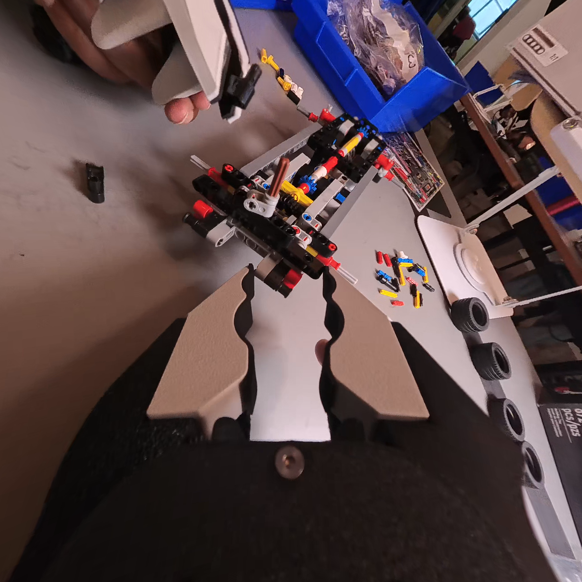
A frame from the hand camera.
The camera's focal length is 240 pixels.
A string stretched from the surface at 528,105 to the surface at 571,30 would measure 171.3 cm.
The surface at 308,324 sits 19.1 cm from the camera.
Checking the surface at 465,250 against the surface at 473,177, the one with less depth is the surface at 465,250.
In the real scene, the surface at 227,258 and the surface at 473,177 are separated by 196.3 cm, point to point.
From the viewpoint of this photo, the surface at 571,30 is 28.1 cm away.
